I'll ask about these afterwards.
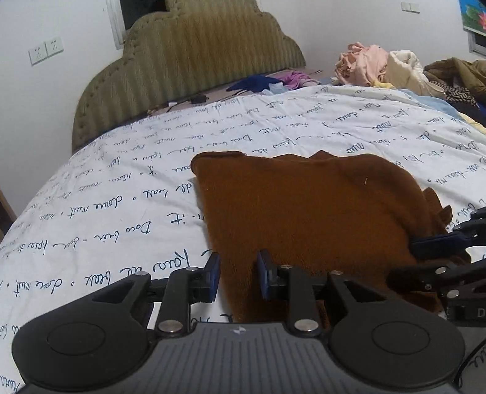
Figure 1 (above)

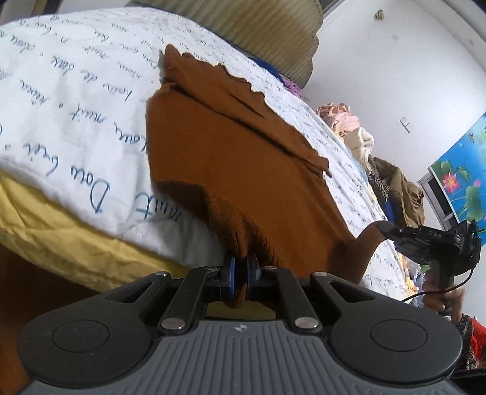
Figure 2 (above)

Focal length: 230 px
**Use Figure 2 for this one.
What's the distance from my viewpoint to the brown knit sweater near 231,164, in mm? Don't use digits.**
two hundred sixty-nine millimetres

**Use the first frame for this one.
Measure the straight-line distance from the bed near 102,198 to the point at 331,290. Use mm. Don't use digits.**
three hundred thirty-six millimetres

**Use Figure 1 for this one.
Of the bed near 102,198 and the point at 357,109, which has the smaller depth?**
the bed near 102,198

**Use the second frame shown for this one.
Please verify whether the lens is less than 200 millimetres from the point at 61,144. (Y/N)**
Y

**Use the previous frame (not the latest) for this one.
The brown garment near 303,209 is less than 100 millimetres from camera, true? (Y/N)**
N

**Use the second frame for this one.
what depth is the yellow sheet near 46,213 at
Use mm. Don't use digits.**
one hundred eleven millimetres

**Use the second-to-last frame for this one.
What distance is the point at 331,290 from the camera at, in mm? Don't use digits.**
eighty-three millimetres

